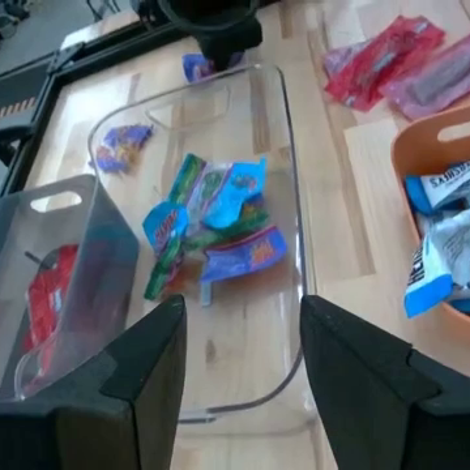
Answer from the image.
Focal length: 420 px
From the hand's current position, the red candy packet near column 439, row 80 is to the right.
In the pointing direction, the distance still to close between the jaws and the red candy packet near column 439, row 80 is 30.1 centimeters.
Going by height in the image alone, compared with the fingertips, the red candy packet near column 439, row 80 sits higher.
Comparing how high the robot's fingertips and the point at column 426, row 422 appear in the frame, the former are higher.
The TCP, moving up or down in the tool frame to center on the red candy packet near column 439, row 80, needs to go 6.1 centimeters up.
